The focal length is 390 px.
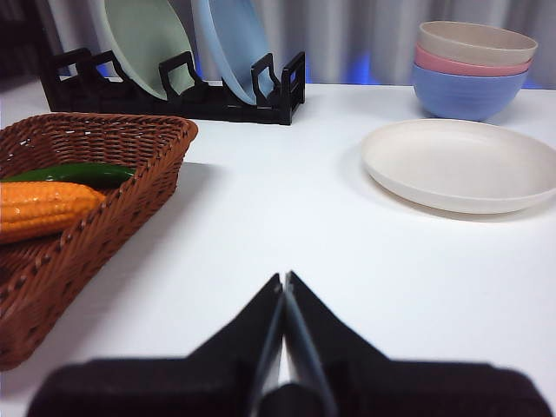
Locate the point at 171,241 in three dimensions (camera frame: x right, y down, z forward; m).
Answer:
(-0.096, 0.029, 0.333)

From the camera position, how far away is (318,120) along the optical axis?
57.3 centimetres

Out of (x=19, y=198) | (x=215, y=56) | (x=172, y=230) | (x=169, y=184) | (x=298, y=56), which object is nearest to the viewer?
(x=19, y=198)

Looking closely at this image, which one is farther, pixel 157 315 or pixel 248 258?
pixel 248 258

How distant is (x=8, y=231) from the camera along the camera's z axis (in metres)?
0.285

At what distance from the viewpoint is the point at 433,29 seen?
0.554m

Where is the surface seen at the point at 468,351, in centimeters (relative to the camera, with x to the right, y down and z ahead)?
(11.0, 8.7, 23.6)

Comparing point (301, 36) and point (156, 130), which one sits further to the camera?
point (301, 36)

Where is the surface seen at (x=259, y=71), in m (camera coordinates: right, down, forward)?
(-0.036, -0.192, 0.556)

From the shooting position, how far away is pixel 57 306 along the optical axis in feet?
0.826

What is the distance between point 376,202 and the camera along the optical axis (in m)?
0.378

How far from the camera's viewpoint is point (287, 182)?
0.417 metres

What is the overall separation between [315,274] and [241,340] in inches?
8.39

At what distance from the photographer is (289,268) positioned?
300mm

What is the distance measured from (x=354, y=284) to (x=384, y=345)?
5.3 cm

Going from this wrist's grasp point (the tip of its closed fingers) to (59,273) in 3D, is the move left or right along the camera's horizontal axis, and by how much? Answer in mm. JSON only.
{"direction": "left", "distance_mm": 125}

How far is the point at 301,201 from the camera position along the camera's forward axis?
38.3cm

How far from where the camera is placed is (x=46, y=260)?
8.21 inches

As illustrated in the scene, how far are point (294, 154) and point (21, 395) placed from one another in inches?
13.75

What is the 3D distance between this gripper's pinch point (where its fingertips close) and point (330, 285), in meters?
0.167

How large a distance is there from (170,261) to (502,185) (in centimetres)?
32.3

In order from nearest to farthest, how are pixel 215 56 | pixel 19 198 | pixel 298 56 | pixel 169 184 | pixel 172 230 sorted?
pixel 19 198
pixel 172 230
pixel 169 184
pixel 215 56
pixel 298 56

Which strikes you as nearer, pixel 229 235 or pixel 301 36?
pixel 229 235

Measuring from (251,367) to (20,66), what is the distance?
96.2 cm

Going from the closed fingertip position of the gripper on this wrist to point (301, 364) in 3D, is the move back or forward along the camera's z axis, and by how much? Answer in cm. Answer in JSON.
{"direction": "back", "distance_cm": 2.7}

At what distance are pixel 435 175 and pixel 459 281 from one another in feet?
0.524

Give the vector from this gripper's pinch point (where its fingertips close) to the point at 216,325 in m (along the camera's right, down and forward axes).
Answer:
(-0.045, 0.048, 0.133)
